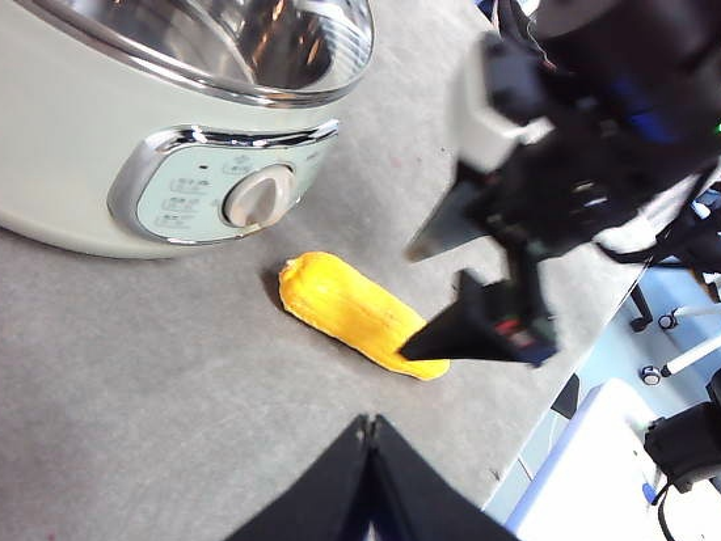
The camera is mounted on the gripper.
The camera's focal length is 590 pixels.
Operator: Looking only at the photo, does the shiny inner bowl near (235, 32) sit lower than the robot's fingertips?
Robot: No
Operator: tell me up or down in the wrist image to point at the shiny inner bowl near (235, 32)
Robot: up
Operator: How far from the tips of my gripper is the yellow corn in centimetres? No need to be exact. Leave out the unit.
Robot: 24
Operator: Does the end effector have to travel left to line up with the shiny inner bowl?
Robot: Yes
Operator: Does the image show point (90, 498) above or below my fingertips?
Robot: Below
